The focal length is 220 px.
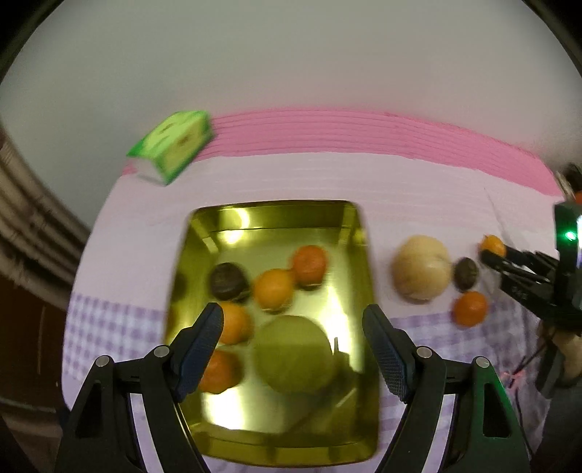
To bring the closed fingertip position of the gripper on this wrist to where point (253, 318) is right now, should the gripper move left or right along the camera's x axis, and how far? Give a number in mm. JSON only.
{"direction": "left", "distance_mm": 36}

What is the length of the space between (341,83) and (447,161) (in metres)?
0.236

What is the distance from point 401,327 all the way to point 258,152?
0.992ft

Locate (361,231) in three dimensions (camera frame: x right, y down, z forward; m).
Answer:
(0.062, -0.013, 0.193)

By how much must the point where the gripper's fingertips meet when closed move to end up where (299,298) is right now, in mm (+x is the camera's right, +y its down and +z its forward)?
(8, 16, 79)

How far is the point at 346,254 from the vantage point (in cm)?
23.0

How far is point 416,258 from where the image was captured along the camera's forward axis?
18.0 centimetres

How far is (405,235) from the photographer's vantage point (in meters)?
0.237

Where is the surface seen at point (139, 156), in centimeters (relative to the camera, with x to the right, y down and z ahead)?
(-23.9, -14.0, 26.9)

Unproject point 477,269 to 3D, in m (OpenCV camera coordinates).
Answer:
(0.208, 0.027, 0.187)

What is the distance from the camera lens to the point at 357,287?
0.669 feet

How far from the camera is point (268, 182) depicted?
0.943 ft

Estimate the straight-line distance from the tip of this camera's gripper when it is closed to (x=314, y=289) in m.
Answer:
0.087

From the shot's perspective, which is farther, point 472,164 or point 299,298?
point 472,164

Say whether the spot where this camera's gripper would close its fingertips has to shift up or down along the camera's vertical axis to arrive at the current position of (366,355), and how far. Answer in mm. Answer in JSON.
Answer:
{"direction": "down", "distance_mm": 63}

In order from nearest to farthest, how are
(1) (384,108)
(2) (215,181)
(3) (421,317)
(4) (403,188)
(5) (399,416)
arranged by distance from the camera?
1. (5) (399,416)
2. (3) (421,317)
3. (4) (403,188)
4. (2) (215,181)
5. (1) (384,108)

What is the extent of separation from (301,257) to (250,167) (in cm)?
17.4

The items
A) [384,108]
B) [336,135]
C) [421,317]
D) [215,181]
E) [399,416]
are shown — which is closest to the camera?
[399,416]

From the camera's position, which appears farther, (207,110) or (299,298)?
(207,110)

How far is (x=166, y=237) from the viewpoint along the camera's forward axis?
0.254 meters

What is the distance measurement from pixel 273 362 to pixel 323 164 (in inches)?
10.21

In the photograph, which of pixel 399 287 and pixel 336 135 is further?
pixel 336 135

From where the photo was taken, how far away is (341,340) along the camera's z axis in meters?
0.188

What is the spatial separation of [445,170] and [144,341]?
482mm

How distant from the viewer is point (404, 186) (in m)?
0.273

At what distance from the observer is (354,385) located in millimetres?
166

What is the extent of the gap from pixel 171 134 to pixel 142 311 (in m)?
0.253
